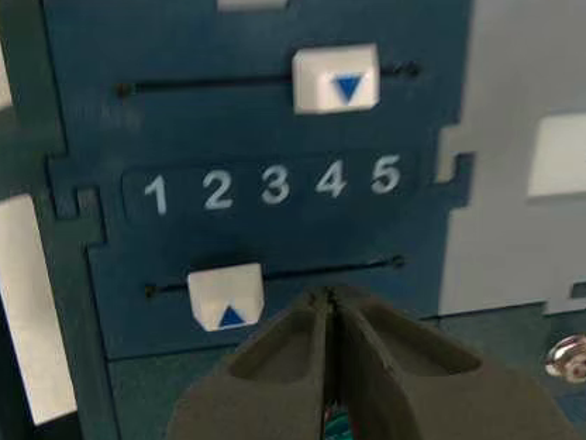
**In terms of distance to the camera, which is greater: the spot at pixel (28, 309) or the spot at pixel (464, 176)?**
The spot at pixel (28, 309).

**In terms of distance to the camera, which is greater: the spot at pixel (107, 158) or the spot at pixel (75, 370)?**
The spot at pixel (75, 370).

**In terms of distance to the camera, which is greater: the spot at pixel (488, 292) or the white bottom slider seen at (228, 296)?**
The spot at pixel (488, 292).

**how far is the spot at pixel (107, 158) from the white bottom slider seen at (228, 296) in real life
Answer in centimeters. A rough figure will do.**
About 5cm.

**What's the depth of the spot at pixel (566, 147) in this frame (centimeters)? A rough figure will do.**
About 17cm.

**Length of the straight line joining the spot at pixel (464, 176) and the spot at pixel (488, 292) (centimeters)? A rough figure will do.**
About 4cm.

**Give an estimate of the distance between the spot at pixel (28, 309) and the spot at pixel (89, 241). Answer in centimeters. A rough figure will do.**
About 12cm.

